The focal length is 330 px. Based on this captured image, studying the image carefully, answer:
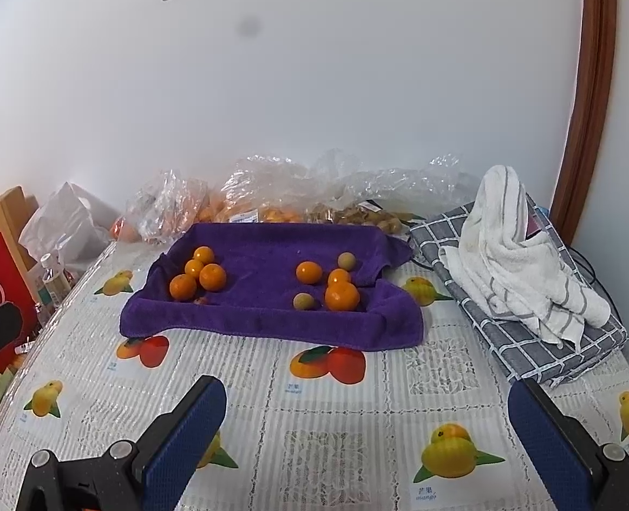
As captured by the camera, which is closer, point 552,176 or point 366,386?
point 366,386

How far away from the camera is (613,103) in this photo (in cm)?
38.3

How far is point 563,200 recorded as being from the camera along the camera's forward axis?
546mm

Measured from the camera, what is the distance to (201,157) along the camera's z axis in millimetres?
649

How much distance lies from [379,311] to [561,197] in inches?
20.22

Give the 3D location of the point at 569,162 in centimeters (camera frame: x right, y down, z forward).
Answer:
(50.4, -20.5, 51.3)

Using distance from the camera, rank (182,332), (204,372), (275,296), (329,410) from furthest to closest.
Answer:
(275,296) → (182,332) → (204,372) → (329,410)

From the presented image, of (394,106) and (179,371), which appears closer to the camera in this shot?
(179,371)

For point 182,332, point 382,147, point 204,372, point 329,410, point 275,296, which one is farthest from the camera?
point 382,147

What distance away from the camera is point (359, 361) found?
1.155 ft

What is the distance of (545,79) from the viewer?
0.461 m

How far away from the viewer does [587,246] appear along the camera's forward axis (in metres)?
0.508

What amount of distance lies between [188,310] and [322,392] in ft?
0.646

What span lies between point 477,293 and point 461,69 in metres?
0.409

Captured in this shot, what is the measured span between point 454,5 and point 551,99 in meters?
0.263

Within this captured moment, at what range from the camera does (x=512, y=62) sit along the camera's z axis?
0.462 m

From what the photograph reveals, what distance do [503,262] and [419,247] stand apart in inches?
5.88

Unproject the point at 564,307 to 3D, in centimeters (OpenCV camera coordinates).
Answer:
(30.1, 5.9, 31.7)

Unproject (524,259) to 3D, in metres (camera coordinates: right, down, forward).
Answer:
(0.250, 0.000, 0.342)

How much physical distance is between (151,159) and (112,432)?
574 millimetres

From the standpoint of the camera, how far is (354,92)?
0.549 m

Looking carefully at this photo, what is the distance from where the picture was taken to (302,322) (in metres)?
0.374
